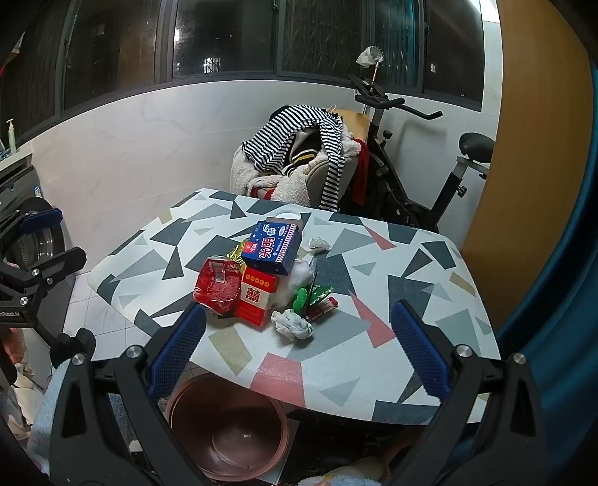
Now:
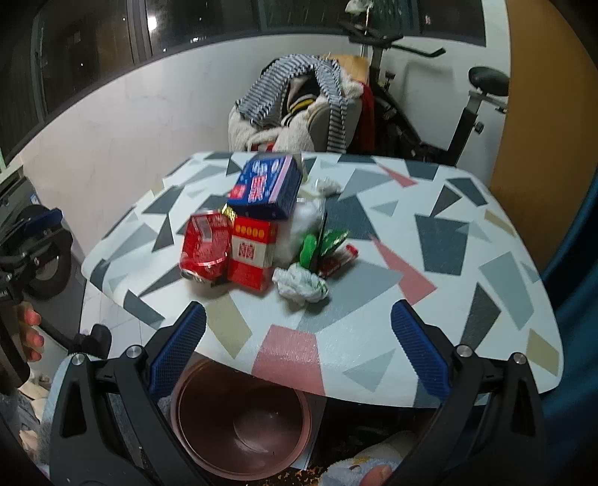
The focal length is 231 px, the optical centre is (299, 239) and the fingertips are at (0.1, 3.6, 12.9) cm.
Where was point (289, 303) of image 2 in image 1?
[282, 338]
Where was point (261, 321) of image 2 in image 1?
[259, 349]
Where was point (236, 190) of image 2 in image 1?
[248, 246]
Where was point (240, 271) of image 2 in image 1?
[245, 309]
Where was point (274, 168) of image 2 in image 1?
[281, 233]
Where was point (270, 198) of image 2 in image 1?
[277, 258]
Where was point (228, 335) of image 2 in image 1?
[233, 357]
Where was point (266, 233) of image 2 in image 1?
[270, 284]
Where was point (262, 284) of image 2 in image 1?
[262, 321]
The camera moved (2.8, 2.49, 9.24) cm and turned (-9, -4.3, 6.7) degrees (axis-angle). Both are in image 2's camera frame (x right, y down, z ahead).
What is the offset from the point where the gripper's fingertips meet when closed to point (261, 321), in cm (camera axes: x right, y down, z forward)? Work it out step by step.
Match in image 1: (259, 349)
Lens distortion: small
Corrected for the turn = (259, 349) rotated by (9, 4.3, -6.7) degrees = (289, 309)
Parallax in x = 289 - 261 = 28 px
Pixels from centre = 289 - 299 = -10 px
Depth = (focal length * move right - pixels from centre * move ahead) / parallax = (231 * 2.8 - (-10) * 9.24) / 28 = (646.8 - (-92.4)) / 28 = 739.2 / 28 = 26.4 cm
Right of the camera: about -4.6 cm
Down from the camera: about 9.8 cm
From the fingertips = (right, down, depth) - fingertips = (-4.6, 9.8, 26.4) - (0.1, 3.6, 12.9) = (-4.7, 6.2, 13.5) cm
Would the fingertips close on that exact spot? no
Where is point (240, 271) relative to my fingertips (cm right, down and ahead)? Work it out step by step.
Match in image 1: (245, 309)
Lens distortion: small
Corrected for the turn = (245, 309) rotated by (9, 4.3, -6.7) degrees = (271, 275)
Parallax in x = 271 - 240 = 31 px
Pixels from centre = 271 - 299 = -28 px
Depth = (focal length * move right - pixels from centre * move ahead) / parallax = (231 * 2.8 - (-28) * 9.24) / 31 = (646.8 - (-258.72)) / 31 = 905.52 / 31 = 29.2 cm
Right of the camera: about -7.6 cm
Down from the camera: about 4.1 cm
From the fingertips = (right, down, depth) - fingertips = (-7.6, 4.1, 29.2) - (0.1, 3.6, 12.9) = (-7.7, 0.5, 16.3) cm
Would the fingertips close on that exact spot? no
